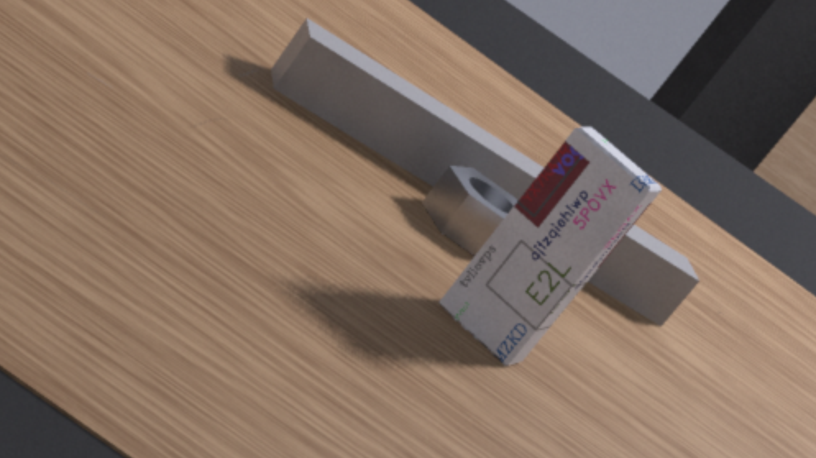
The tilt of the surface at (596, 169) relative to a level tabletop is 90°.
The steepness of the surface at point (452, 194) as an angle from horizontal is 90°.
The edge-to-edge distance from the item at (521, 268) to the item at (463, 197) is 44mm.
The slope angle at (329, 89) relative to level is 90°.
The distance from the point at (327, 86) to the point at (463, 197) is 52mm.
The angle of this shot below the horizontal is 17°.
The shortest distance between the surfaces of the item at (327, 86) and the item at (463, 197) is 10mm.
